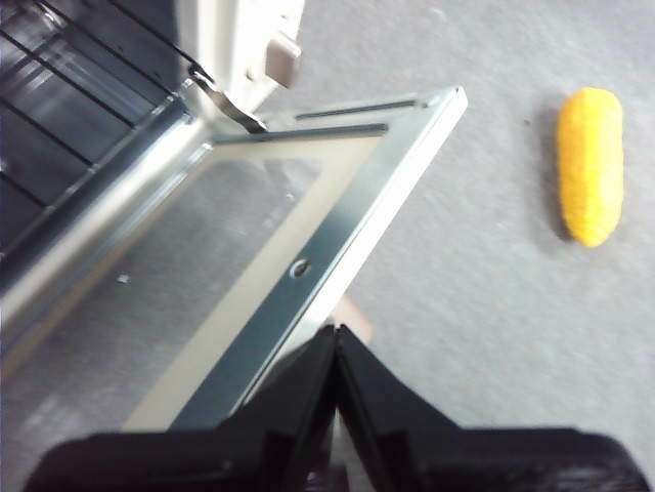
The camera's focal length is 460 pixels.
nearer the camera? point <347, 333> or point <436, 169>
point <347, 333>
Find the real distance, not the image one, between point <179, 304> and the yellow corn cob at <591, 165>. Measure in millimeters. Roughly is fine.
306 mm
Find the depth of point <639, 178>. Measure in millimeters. Roughly is fine.
403 mm
How much farther from the camera is point <416, 255> than point <257, 166>? Measure in millimeters. Roughly is fine.
78 mm
does the yellow corn cob at <591, 165> sit further than 800 mm away from the lens
Answer yes or no.
no
Let me know the depth of point <179, 304>. Measure in millimeters. Roughly is fine.
275 mm
Tell me the distance between the camera and point <96, 358>. Measure in millimeters. Roughly is fine.
256 mm
dist point <436, 169> to point <639, 178>? Measure in millimeters. Roughly is fine.
193 mm
